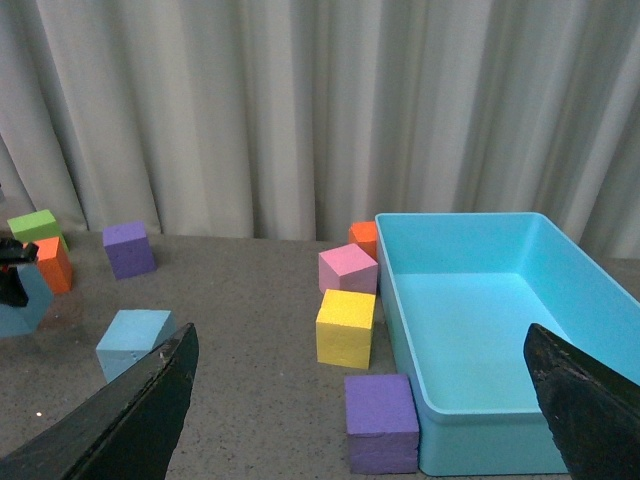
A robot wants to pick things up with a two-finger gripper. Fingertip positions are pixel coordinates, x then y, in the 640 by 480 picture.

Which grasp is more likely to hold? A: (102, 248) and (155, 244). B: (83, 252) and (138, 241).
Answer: A

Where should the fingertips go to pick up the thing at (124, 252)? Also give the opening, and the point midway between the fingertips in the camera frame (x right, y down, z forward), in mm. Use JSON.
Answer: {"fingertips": [[100, 256], [155, 243]], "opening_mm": 80, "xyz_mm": [-298, 7, 616]}

